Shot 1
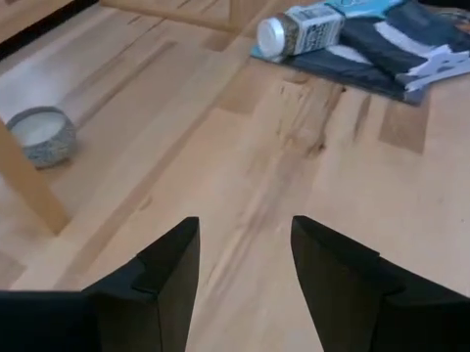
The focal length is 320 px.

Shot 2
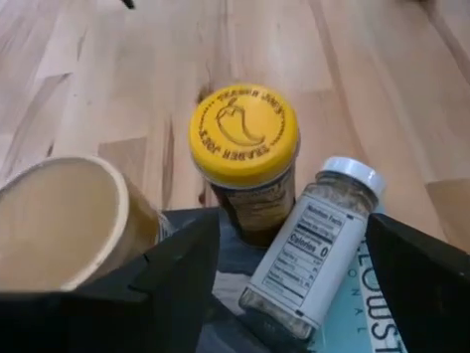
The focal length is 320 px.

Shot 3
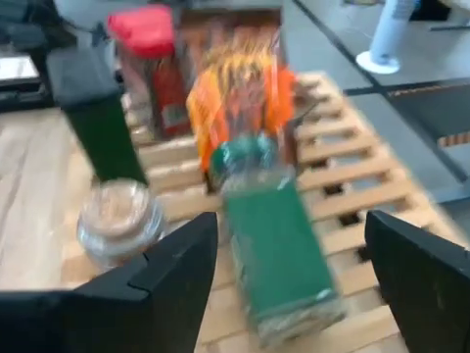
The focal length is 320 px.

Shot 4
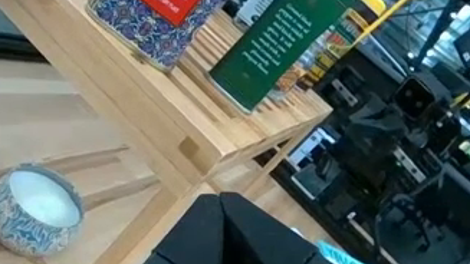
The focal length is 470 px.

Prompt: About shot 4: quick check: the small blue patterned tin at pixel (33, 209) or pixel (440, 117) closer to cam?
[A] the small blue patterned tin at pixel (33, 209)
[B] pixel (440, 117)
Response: A

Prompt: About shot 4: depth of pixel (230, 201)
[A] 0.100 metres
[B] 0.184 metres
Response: A

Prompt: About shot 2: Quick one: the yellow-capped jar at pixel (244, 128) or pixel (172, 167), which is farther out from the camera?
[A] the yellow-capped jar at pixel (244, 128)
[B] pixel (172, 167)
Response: B

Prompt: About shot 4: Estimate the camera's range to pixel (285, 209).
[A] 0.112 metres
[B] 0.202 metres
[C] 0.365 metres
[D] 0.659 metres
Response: D

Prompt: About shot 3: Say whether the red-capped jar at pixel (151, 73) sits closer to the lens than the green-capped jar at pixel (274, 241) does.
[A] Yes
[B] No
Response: B

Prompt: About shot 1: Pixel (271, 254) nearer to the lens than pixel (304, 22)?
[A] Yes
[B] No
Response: A

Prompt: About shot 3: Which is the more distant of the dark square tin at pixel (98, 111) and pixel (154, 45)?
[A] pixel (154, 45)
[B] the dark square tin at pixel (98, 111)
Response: A

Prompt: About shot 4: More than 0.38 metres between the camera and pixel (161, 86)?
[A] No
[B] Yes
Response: A

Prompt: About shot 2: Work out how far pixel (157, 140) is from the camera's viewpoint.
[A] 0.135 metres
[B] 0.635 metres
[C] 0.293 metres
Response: C

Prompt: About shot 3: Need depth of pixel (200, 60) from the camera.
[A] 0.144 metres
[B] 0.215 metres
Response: B

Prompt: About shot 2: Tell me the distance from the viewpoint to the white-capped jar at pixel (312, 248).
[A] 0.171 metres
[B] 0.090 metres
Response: A

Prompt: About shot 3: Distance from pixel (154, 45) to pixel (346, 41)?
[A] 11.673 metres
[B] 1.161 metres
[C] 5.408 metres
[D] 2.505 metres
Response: D

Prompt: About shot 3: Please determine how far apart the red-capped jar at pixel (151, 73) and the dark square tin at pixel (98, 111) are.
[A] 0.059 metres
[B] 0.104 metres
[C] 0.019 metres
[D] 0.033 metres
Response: A

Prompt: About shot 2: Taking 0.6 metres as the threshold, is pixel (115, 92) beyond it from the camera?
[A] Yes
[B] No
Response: B

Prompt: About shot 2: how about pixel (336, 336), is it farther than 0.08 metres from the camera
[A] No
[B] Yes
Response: B

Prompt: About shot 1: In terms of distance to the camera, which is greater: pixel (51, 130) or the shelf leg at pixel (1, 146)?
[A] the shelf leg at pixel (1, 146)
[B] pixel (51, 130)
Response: B

